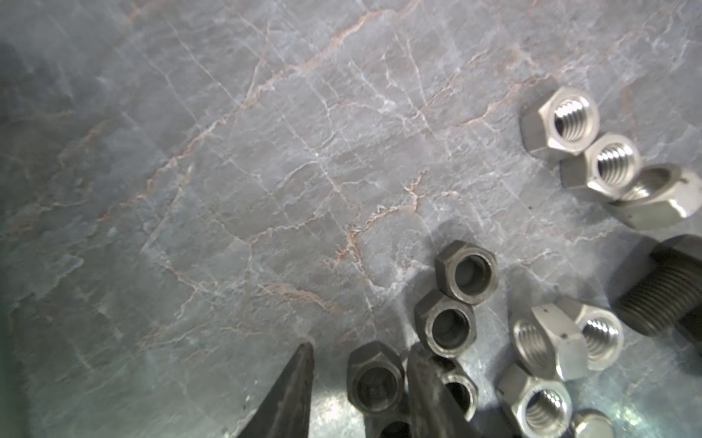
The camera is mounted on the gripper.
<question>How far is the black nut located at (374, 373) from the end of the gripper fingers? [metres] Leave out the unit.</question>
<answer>0.009</answer>
